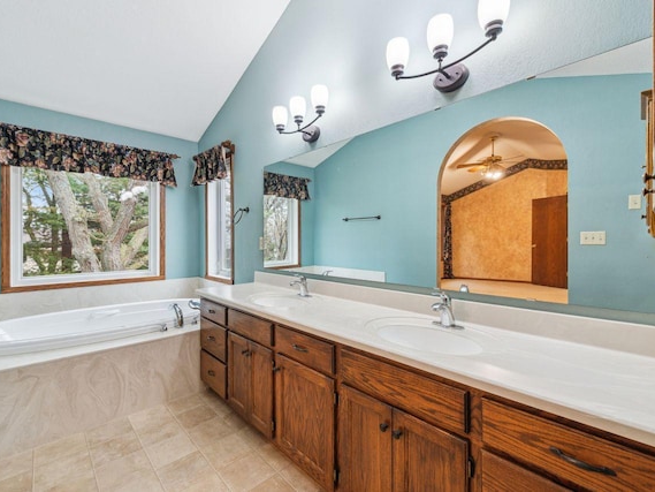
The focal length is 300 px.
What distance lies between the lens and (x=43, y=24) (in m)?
2.10

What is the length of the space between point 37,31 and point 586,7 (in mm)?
3268

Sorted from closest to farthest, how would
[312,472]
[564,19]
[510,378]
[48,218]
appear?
[510,378] < [564,19] < [312,472] < [48,218]

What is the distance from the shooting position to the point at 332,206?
2.06 metres

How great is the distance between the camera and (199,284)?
3573 mm

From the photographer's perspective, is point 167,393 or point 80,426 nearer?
point 80,426

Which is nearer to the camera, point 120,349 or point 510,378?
point 510,378

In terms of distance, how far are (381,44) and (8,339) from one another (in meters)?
3.39

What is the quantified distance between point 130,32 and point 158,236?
6.30 feet

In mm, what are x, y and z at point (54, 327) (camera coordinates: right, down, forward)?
(-2382, 712, 2594)

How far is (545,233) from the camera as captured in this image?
47.2 inches

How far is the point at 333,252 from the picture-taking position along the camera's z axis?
2.06 m

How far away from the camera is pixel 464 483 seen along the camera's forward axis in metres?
0.90

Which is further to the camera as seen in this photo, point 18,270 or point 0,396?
point 18,270

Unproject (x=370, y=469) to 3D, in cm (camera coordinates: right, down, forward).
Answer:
(17, 87, 116)

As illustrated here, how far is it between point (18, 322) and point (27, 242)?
2.44ft

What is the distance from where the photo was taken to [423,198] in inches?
62.6

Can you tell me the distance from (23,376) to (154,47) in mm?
2526

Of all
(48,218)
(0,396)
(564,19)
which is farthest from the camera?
(48,218)

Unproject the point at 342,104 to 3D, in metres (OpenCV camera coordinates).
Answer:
(0.10, -0.94, 1.97)

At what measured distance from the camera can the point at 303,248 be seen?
7.47 feet

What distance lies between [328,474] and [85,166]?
10.7 feet

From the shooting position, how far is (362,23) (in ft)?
6.04
